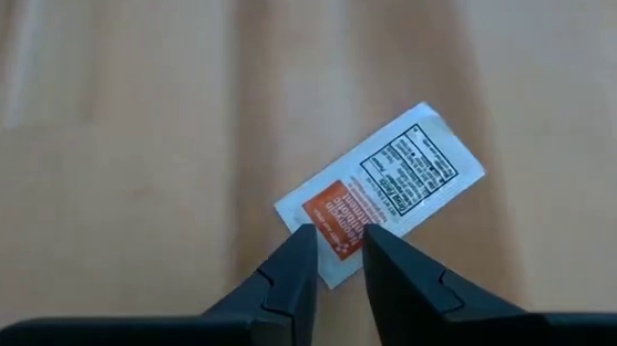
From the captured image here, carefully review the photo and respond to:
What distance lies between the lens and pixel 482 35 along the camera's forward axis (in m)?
0.13

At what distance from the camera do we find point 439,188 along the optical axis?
112 millimetres

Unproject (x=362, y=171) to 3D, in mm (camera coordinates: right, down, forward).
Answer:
(17, 0, 115)

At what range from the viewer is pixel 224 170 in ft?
0.39

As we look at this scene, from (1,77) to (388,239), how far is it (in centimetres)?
15.2

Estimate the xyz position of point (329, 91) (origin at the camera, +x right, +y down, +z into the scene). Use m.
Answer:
(0.007, -0.028, 0.124)

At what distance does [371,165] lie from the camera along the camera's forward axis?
0.12m

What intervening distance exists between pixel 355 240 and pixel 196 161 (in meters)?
0.06

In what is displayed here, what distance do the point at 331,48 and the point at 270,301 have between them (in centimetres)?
9.6

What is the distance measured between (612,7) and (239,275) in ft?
0.51

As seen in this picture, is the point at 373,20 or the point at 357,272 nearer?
the point at 357,272

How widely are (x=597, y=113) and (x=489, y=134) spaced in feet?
0.12

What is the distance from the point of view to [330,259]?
0.11 metres

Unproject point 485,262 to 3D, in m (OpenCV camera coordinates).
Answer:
(0.052, 0.027, 0.106)

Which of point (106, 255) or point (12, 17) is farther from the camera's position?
point (12, 17)

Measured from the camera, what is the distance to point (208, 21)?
136 mm

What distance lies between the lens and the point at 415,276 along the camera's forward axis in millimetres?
70

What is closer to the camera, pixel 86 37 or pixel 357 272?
pixel 357 272

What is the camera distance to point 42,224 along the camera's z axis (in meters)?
0.12

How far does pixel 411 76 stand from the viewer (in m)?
0.12

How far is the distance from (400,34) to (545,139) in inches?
2.35
